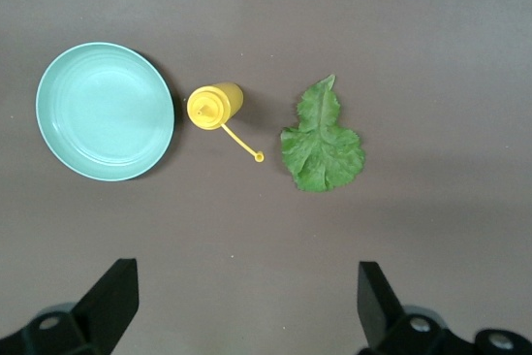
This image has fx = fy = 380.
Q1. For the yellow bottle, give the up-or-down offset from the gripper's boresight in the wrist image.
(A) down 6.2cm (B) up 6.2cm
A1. B

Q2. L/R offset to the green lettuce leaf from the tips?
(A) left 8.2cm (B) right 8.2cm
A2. B

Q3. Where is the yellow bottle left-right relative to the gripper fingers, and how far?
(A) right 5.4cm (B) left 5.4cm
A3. B

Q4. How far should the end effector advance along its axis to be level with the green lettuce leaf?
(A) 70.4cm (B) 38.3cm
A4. B

